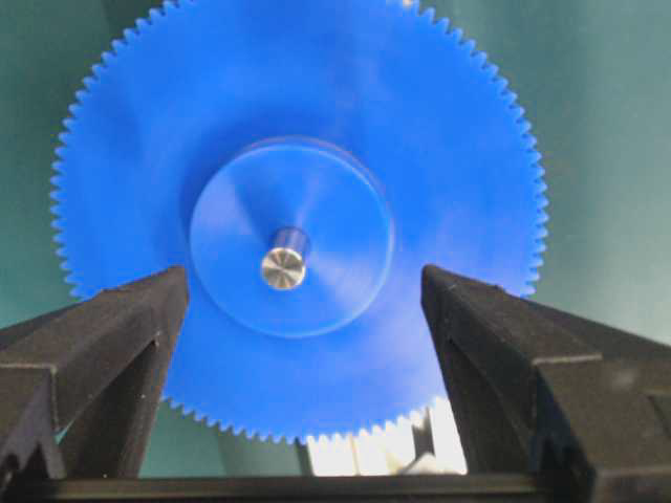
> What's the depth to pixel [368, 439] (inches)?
10.2
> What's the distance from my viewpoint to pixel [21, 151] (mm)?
254
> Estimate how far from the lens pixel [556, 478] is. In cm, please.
9.2
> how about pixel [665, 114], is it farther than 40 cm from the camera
No.
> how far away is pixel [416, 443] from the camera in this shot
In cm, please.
25.8
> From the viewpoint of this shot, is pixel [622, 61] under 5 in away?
No.
